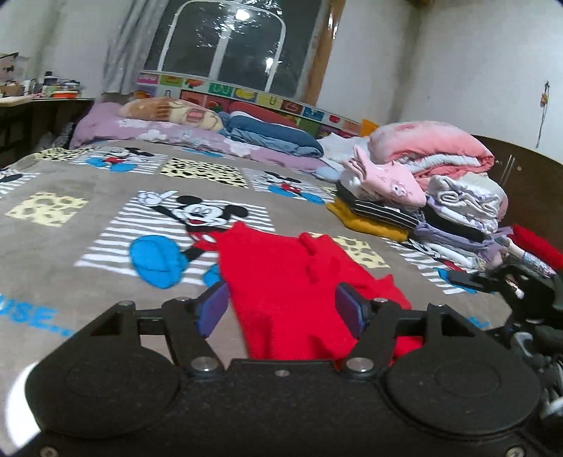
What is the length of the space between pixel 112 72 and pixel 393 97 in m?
2.126

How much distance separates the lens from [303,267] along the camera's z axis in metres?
0.369

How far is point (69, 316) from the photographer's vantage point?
16.9cm

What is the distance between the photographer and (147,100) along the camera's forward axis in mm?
1184

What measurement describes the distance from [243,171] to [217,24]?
4.094 feet

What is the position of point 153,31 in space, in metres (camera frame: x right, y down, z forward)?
(-0.842, -1.267, 1.192)

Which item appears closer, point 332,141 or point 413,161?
point 413,161

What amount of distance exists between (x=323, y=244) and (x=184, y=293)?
25.5 centimetres

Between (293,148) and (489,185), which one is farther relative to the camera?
(293,148)

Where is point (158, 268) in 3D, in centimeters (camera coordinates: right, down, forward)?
(-14.7, 5.0, 28.4)

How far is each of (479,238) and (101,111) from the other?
1839 millimetres

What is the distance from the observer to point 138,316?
8.2 cm

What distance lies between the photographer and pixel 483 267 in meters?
0.593

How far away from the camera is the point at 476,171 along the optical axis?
0.945 metres

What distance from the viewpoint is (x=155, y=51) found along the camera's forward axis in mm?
1287

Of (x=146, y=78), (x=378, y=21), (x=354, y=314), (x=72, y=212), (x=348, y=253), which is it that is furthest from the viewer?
(x=378, y=21)

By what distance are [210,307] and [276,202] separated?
570mm

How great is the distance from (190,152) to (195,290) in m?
0.960

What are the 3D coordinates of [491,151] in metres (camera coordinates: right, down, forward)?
(1.146, -0.413, 1.060)

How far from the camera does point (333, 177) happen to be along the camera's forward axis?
4.023 ft

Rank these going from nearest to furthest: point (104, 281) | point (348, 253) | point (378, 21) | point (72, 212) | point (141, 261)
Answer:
1. point (104, 281)
2. point (141, 261)
3. point (72, 212)
4. point (348, 253)
5. point (378, 21)

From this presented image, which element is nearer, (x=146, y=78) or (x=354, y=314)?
(x=354, y=314)

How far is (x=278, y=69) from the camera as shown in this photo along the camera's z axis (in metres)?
1.599
